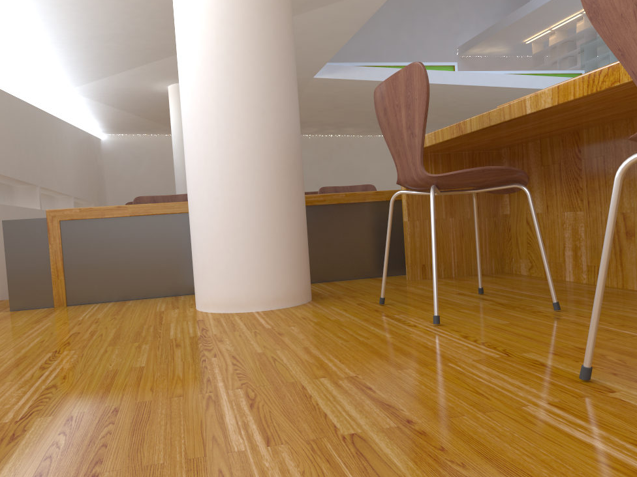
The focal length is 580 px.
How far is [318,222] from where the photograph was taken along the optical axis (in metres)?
2.68

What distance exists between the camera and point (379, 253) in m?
2.76

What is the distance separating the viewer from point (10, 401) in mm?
1063

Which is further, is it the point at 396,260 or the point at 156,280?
the point at 396,260

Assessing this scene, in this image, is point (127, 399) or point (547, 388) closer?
point (547, 388)

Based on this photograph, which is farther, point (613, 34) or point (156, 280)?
point (156, 280)

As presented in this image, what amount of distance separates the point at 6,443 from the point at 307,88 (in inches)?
370

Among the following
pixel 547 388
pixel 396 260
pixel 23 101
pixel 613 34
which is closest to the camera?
pixel 613 34

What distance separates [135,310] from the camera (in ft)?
7.08

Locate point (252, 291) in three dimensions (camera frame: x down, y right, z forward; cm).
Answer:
(18, -22, 194)

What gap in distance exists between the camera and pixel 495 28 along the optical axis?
42.6ft

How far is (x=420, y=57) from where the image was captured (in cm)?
1446

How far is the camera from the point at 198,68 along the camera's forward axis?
1941mm

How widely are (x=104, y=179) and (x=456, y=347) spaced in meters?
12.4

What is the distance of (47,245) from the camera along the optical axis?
2406 mm

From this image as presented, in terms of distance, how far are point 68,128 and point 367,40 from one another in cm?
809

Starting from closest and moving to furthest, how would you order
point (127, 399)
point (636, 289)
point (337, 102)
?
1. point (127, 399)
2. point (636, 289)
3. point (337, 102)

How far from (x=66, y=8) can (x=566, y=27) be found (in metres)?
10.9

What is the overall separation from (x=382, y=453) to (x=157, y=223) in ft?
6.48

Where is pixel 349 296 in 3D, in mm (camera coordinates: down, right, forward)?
(217, 115, 2154)

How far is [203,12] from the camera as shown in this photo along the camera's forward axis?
1919mm

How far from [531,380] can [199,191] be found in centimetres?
132

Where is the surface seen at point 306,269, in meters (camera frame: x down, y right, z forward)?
(0.11, -0.04, 2.08)
